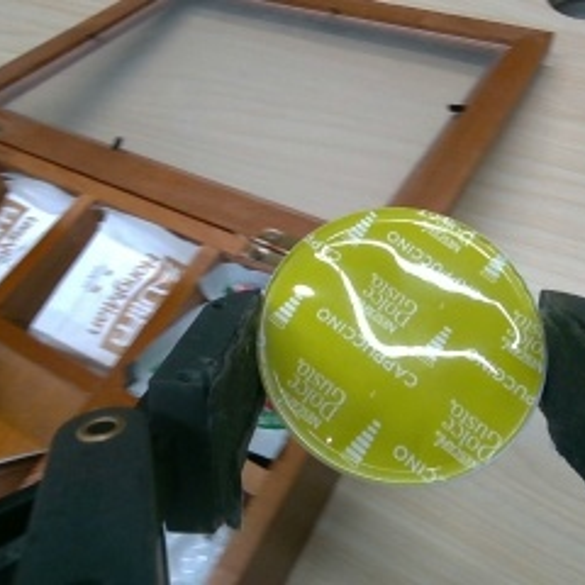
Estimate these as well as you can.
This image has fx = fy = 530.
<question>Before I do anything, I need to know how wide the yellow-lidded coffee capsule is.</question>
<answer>About 4.6 cm across.</answer>
